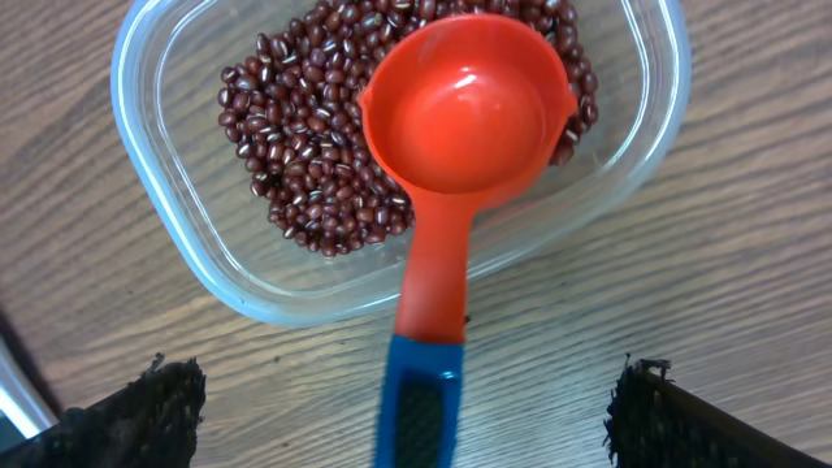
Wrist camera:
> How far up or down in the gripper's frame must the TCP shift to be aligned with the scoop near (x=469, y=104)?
You'd move 50 millimeters up.
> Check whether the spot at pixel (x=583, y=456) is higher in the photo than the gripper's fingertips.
No.
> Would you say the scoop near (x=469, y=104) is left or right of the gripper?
Right, no doubt.
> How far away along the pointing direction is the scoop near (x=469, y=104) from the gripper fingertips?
Something like 83 millimeters.
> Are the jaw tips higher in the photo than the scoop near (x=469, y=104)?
No.
